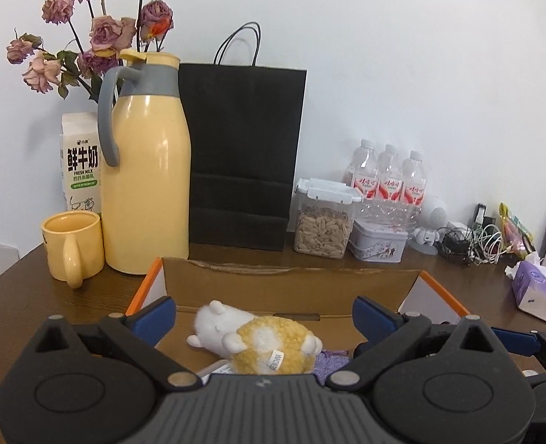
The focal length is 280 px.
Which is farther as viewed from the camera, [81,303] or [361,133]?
[361,133]

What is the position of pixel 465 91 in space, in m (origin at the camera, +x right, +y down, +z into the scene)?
(0.509, -0.347, 0.542)

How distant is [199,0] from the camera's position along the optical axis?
451 millimetres

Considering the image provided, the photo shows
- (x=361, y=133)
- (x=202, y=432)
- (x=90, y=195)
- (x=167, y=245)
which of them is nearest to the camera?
(x=202, y=432)

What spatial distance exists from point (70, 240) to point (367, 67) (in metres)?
0.641

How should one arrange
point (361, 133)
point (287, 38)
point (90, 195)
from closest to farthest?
point (90, 195) < point (287, 38) < point (361, 133)

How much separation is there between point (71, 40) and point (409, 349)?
2.711 ft

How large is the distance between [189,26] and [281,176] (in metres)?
0.395

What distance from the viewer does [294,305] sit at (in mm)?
324

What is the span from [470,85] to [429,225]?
1.339 feet

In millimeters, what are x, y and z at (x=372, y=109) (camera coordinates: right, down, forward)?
(222, -250, 557)

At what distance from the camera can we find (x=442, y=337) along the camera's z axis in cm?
7.8

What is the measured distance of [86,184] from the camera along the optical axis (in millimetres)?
406

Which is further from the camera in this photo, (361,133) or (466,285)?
(361,133)

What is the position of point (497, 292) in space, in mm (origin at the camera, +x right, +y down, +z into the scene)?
(479, 144, 431)

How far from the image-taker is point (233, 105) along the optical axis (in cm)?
44.6

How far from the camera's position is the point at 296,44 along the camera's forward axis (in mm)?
503

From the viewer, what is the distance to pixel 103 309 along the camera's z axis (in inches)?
11.04

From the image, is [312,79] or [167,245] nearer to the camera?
[167,245]

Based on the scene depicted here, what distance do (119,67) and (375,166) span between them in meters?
0.519

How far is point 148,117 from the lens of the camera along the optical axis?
12.40 inches

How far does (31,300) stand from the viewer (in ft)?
0.818

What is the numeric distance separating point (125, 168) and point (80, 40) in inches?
19.22
